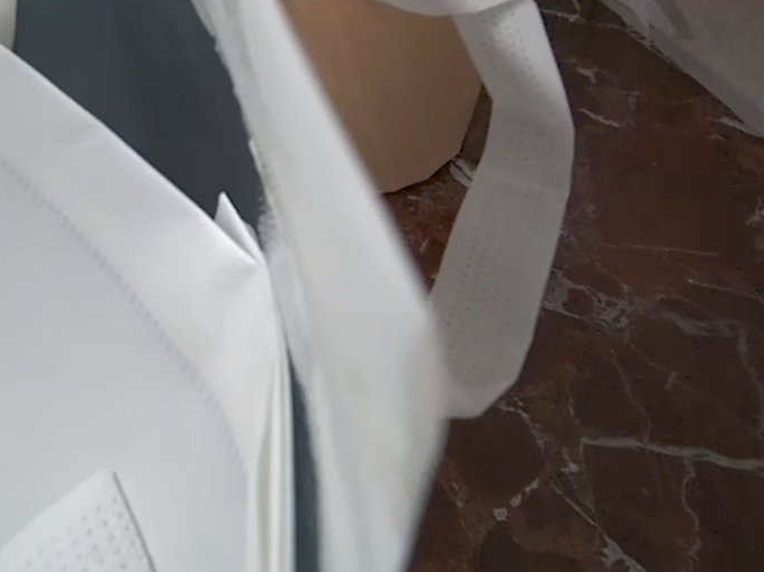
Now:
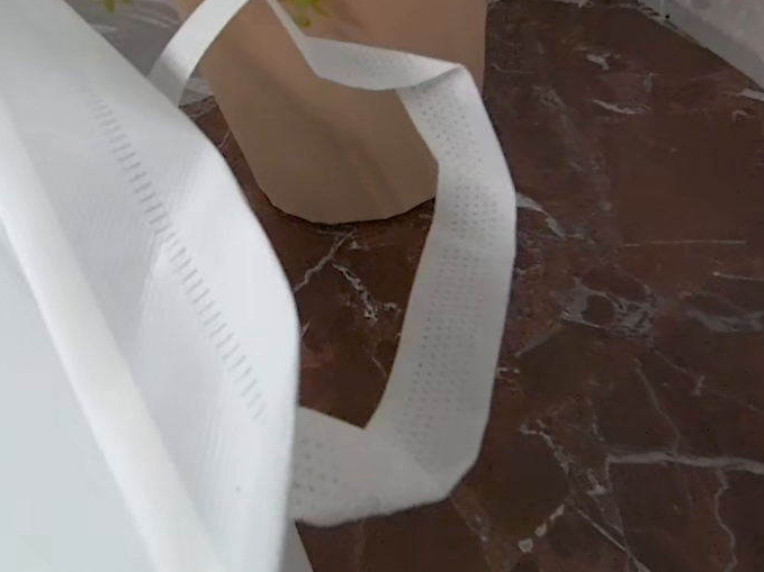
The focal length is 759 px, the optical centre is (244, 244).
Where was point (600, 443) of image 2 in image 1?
[575, 425]
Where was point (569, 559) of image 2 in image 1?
[542, 530]
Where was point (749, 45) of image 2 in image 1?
[727, 78]
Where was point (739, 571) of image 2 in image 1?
[702, 553]
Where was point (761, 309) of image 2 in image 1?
[730, 317]
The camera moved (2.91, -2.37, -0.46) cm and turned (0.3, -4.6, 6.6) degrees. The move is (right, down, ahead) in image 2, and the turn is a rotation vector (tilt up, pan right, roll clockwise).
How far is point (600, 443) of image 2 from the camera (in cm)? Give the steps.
In image 1: (575, 425)
Lens distortion: small, but non-square pixels can throw off triangulation
Depth ≈ 34.4 cm
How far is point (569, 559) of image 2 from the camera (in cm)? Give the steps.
In image 1: (542, 530)
Lens distortion: small, but non-square pixels can throw off triangulation
Depth ≈ 31.1 cm
